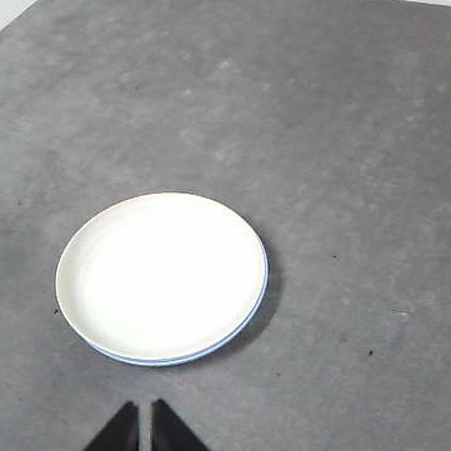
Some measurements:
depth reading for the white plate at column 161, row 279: 55.3 cm
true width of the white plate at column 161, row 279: 20.4 cm
